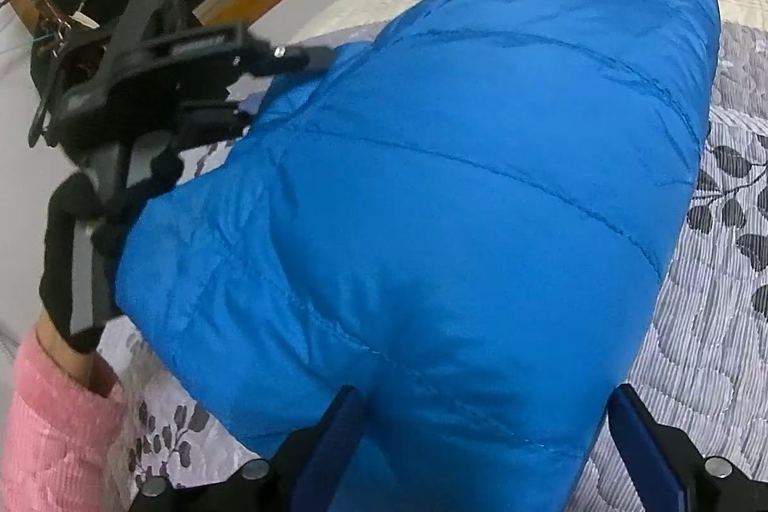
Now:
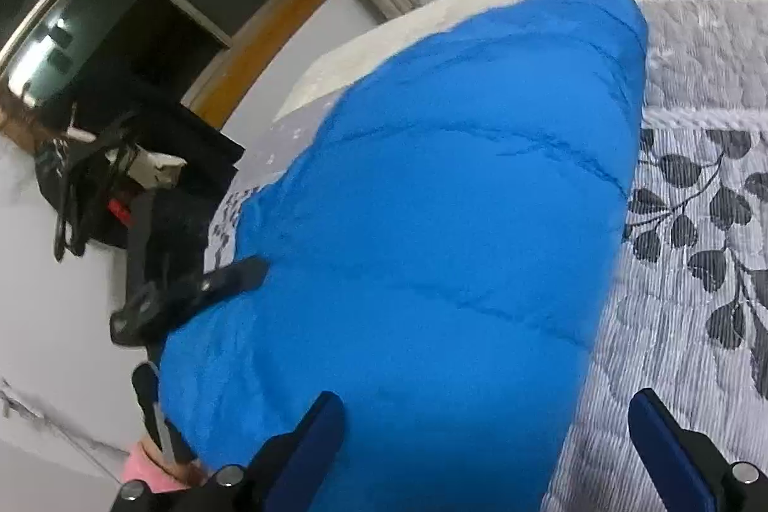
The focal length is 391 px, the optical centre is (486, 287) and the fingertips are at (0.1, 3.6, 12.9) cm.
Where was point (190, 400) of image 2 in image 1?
[165, 285]
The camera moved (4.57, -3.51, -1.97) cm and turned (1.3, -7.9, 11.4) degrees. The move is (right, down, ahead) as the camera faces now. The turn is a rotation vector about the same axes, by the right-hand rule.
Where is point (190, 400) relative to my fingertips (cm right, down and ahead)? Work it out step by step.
In image 1: (165, 285)
Lens distortion: too large to triangulate
Depth by eye ≈ 15.9 cm
Right of the camera ≈ -15.9 cm
Down from the camera ≈ 6.1 cm
Offset = (right, down, depth) - fingertips = (-15.9, 6.1, 15.9) - (0.1, 3.6, 12.9) = (-16.0, 2.5, 3.0) cm
Is that point where the fingertips would close? no
